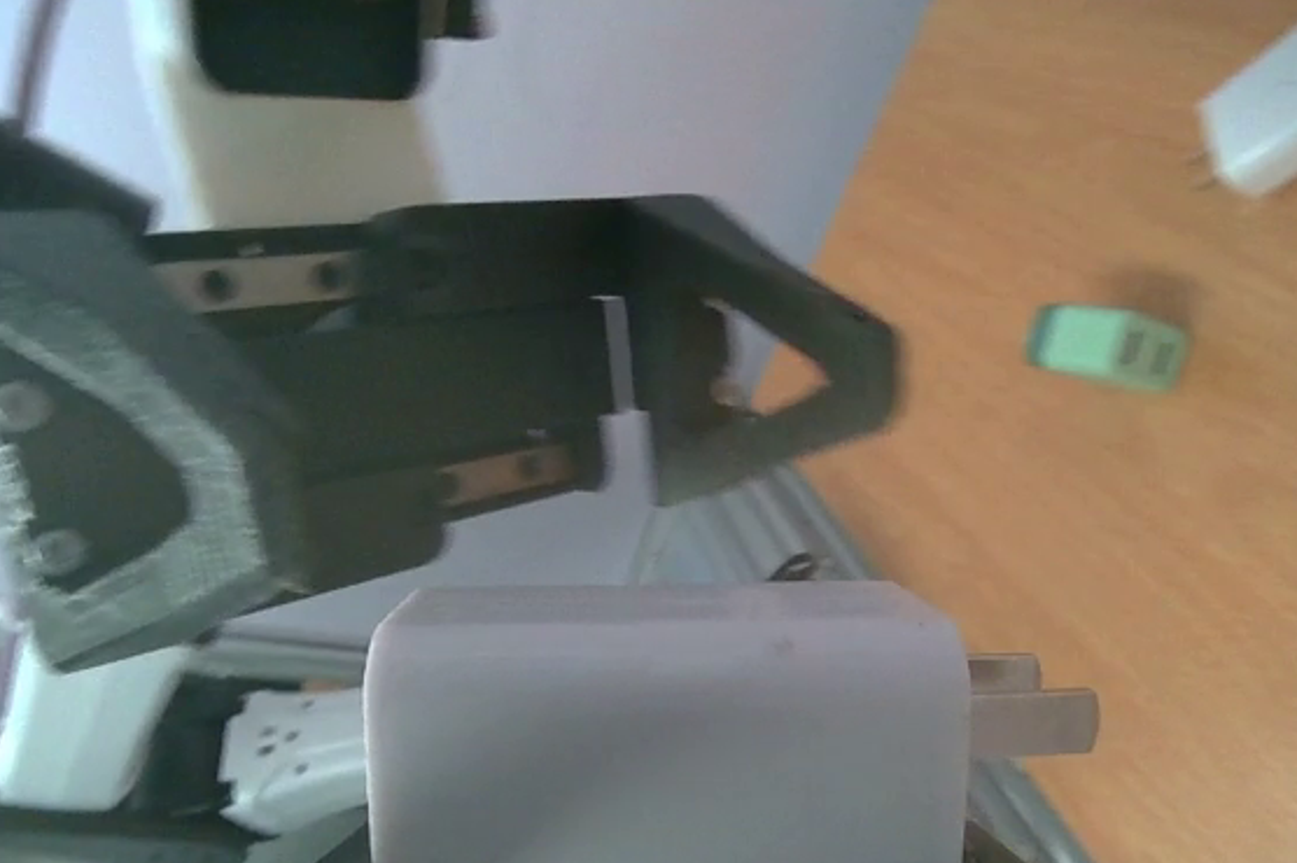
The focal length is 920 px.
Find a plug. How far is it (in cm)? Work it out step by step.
Location: (665, 829)
Endpoints: (372, 844), (962, 844)
Apparent size = 962 - 372 = 590 px
Real size: about 5.1 cm
Depth = focal length * real size / apparent size = 920 * 5.1 / 590 = 8.0 cm
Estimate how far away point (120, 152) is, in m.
0.517
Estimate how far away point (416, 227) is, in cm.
16.8
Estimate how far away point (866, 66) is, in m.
0.609
